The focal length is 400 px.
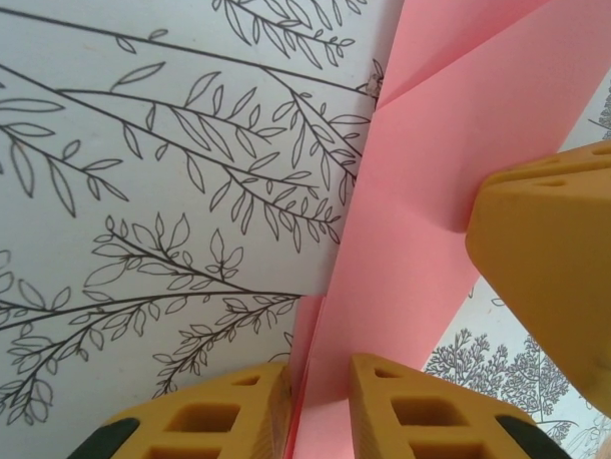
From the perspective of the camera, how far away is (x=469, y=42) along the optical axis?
3.46 inches

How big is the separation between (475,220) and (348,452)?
7.3cm

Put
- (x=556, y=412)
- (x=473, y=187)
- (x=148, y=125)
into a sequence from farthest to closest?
(x=556, y=412), (x=473, y=187), (x=148, y=125)

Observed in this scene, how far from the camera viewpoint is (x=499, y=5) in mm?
89

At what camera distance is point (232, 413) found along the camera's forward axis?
0.231 ft

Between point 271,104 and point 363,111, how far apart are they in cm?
2.1

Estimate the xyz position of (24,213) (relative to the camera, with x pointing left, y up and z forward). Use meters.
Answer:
(0.044, 0.002, 0.061)

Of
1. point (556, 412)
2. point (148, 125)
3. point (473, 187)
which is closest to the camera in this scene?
point (148, 125)

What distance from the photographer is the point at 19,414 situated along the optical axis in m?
0.07

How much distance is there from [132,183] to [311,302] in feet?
0.15

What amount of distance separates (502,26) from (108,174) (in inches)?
3.59

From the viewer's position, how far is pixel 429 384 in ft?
0.24

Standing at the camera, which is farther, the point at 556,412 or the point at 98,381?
the point at 556,412

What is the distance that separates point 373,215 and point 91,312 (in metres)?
0.06

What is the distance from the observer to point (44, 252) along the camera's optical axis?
0.06 meters

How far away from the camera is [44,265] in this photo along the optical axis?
0.211ft

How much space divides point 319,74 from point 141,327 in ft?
0.19

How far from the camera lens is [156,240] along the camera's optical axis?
7.1 centimetres

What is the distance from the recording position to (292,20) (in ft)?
0.24

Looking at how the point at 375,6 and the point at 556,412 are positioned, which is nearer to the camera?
the point at 375,6

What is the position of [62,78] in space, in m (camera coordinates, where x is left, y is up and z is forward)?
(0.037, 0.023, 0.059)

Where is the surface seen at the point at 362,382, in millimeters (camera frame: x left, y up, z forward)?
(-11, -30, 77)

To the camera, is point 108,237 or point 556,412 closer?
point 108,237
